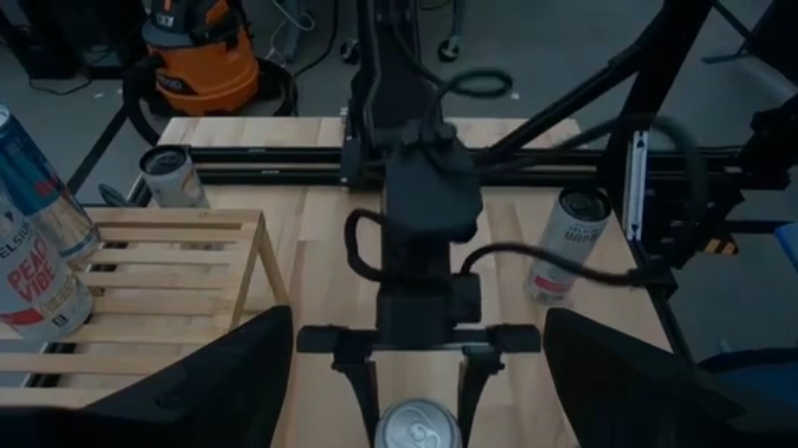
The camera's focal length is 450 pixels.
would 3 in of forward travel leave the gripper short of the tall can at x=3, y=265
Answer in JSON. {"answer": true}
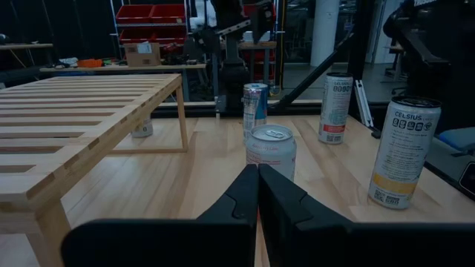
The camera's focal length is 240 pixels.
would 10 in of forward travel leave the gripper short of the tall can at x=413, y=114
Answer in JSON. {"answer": false}
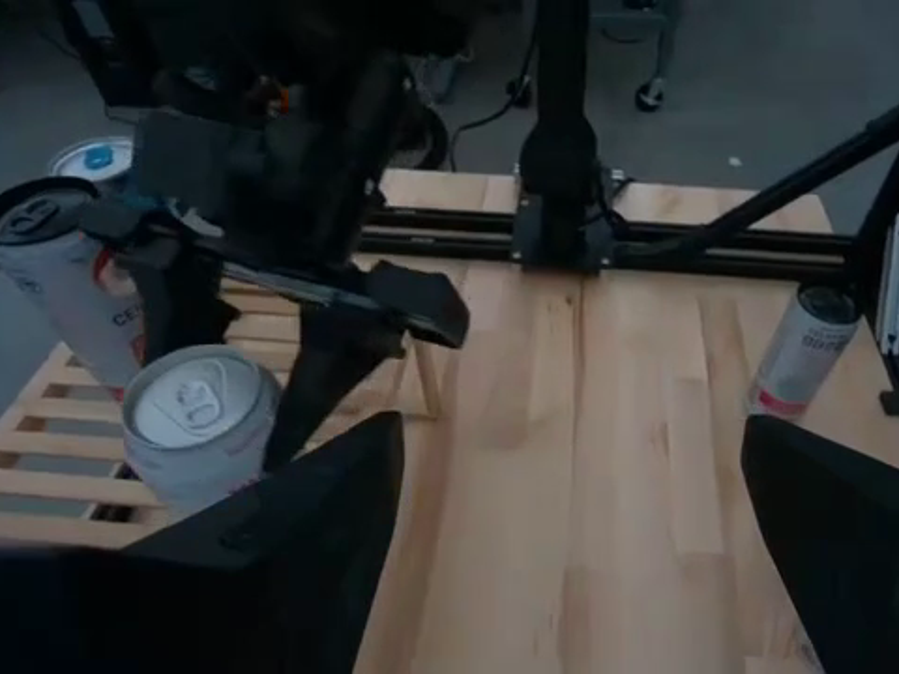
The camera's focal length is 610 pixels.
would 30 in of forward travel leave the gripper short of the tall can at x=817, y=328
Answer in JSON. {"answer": false}
